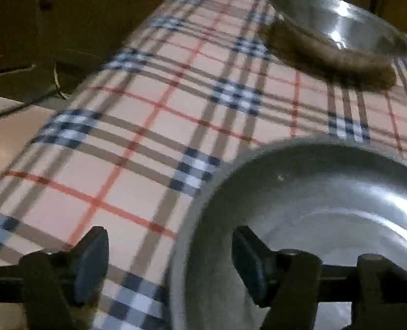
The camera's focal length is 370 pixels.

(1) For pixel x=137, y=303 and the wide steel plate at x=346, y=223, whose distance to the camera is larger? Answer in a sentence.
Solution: The wide steel plate at x=346, y=223 is further away.
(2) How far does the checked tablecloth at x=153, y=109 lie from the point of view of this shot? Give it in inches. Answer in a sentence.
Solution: It's about 9.9 in away.
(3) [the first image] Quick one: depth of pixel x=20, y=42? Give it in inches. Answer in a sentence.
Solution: It's about 32.3 in away.
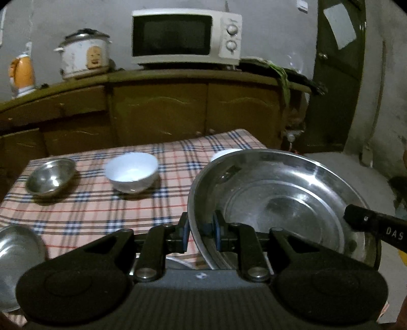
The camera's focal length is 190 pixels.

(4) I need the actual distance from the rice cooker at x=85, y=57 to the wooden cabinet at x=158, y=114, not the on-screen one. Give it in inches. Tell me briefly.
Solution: About 18.0 in apart.
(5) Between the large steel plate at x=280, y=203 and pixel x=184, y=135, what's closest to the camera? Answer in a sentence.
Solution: The large steel plate at x=280, y=203 is the nearer one.
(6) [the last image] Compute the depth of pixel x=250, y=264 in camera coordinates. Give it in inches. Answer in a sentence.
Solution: The depth is 2.6 in.
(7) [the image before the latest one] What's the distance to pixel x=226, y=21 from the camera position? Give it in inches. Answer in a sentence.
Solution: It's about 15.7 in away.
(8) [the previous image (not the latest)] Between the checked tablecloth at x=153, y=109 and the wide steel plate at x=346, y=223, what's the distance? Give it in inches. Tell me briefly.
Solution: 5.8 in
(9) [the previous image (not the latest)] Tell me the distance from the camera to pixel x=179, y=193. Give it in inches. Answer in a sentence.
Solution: I'd say 8.1 in.
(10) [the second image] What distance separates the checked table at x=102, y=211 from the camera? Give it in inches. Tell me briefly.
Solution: About 14.2 in from the camera.
